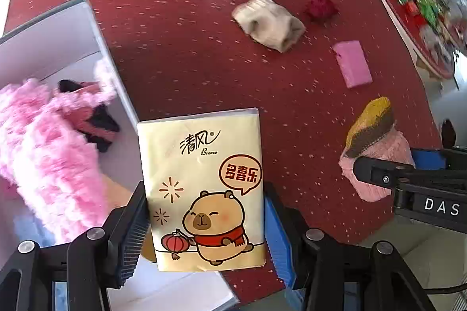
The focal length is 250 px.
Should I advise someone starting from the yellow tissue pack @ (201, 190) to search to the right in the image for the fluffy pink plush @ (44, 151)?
no
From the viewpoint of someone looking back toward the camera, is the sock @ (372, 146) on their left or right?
left
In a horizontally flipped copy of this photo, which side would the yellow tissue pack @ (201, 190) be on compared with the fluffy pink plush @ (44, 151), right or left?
left
